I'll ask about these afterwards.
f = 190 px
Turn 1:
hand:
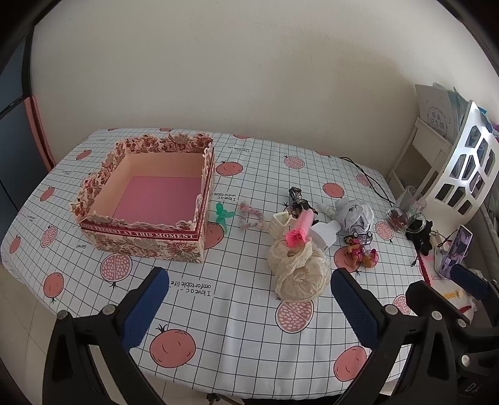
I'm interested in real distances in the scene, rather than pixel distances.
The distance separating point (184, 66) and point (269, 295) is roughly 74.3 cm.
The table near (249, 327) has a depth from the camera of 25.6 cm.
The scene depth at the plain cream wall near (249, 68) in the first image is 50.1 cm.
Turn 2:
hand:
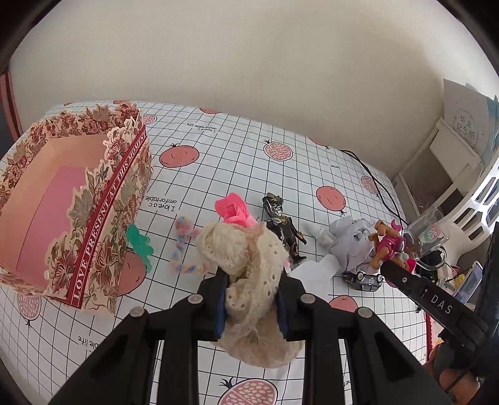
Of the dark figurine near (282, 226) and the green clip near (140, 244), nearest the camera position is the green clip.
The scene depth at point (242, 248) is 9.8 cm.
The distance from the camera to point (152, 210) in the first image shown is 37.3 cm.
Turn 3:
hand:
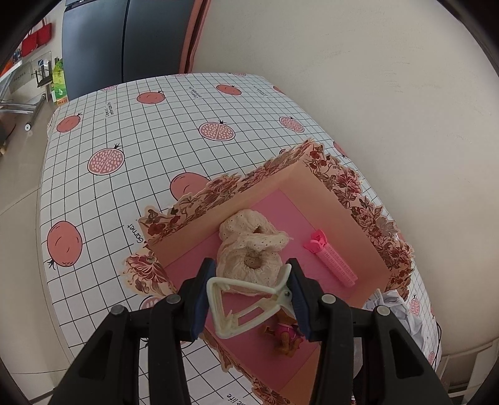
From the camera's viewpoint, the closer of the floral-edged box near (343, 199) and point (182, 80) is the floral-edged box near (343, 199).
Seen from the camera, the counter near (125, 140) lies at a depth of 27.2 cm.
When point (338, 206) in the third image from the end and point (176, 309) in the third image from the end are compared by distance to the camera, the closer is point (176, 309) in the third image from the end.
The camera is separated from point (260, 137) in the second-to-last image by 40.5 cm.
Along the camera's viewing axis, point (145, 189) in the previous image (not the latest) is 25.8 cm out.
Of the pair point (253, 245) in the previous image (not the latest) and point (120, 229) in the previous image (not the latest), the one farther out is point (120, 229) in the previous image (not the latest).
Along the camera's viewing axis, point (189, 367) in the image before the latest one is 4.3 cm out.
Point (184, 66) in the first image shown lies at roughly 50.5 cm from the camera.
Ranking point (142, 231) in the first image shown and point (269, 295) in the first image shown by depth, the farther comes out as point (269, 295) in the first image shown.
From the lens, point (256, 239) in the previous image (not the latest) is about 10.0 cm away.
